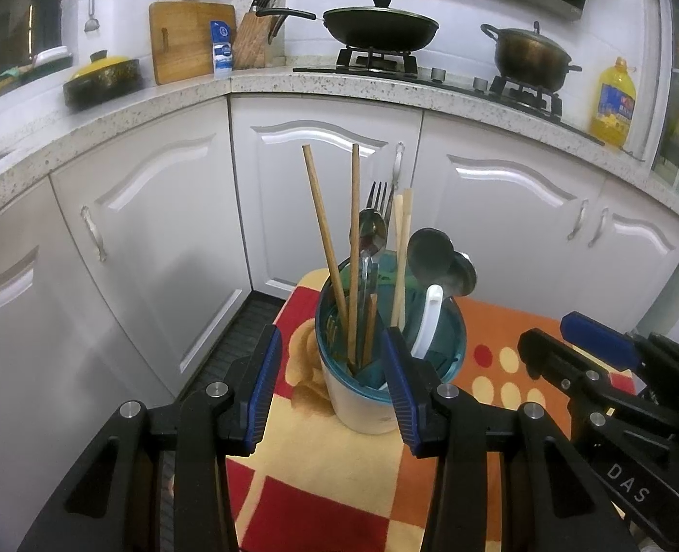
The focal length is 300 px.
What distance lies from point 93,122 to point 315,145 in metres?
0.465

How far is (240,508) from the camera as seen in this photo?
0.653 ft

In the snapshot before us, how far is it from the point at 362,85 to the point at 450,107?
0.173m

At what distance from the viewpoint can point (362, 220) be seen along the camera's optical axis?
0.228 metres

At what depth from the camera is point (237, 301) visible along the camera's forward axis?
92.6 centimetres

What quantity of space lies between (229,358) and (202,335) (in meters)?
0.129

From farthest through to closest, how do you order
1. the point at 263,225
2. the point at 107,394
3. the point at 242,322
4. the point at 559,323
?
the point at 242,322, the point at 263,225, the point at 107,394, the point at 559,323

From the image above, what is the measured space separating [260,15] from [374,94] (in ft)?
1.631

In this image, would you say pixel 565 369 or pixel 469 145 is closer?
pixel 565 369

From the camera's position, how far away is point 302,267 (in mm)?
883

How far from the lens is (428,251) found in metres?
0.227

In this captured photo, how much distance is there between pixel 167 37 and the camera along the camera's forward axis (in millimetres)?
542

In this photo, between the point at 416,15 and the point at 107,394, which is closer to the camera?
the point at 107,394

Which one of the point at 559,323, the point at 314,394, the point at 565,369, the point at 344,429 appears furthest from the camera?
the point at 559,323

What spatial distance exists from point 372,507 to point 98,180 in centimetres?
56.3

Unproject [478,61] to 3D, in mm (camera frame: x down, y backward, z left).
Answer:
(-765, -780, -511)

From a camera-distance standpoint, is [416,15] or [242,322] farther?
[242,322]

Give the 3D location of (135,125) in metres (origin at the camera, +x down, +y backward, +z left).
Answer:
(-0.243, -0.355, 0.332)

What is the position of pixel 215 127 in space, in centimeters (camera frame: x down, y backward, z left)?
(-34.2, -58.5, 28.6)

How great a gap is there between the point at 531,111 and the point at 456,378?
0.608 m

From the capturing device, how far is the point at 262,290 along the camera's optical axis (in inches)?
39.55

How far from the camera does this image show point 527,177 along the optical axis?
0.512 metres

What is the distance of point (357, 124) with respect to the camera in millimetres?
560
